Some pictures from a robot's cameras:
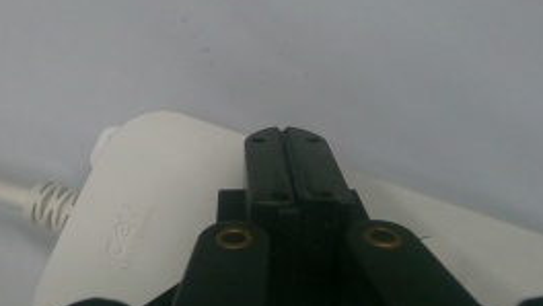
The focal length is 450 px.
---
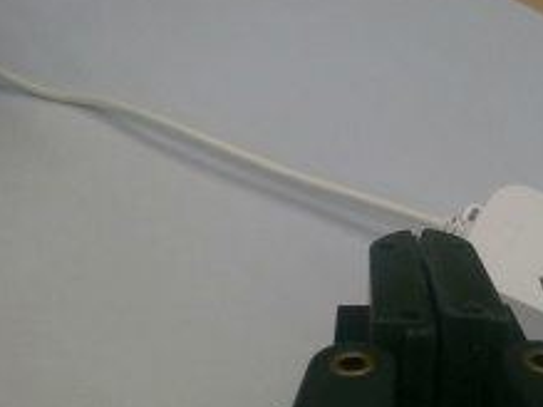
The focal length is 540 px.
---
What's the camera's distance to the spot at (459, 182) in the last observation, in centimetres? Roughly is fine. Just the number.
30
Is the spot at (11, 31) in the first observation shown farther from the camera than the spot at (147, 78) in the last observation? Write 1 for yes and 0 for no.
0
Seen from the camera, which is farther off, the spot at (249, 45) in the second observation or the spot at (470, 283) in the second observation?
spot at (249, 45) in the second observation
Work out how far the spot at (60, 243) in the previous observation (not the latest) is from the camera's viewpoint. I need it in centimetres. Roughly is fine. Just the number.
10
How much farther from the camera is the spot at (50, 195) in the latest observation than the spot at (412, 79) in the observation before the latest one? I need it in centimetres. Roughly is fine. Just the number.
16
